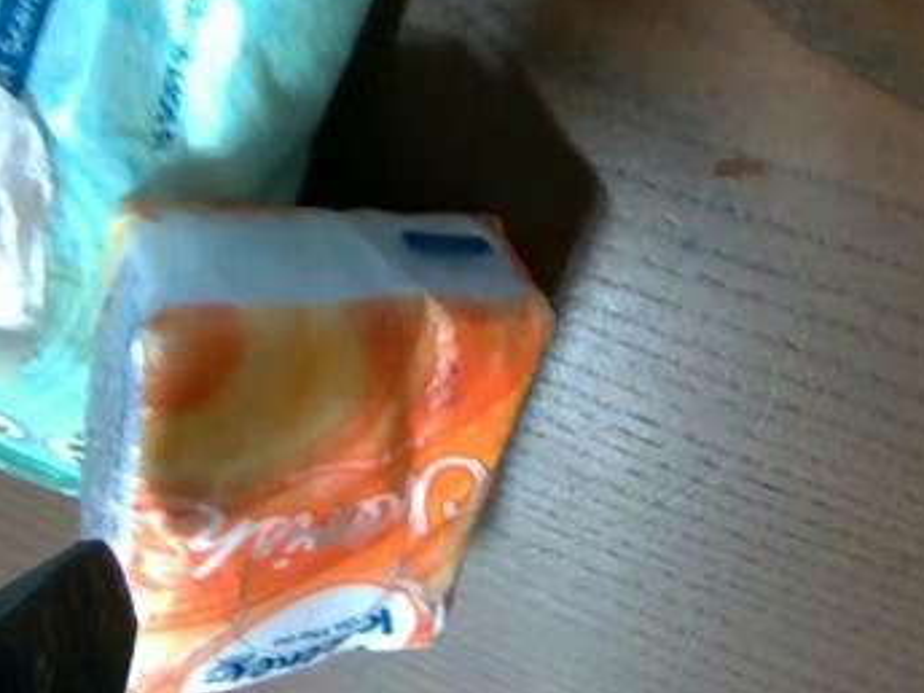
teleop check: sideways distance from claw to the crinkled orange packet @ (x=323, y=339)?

2.5cm to the left

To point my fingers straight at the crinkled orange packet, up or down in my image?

up

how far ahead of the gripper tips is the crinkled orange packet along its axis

1.5cm

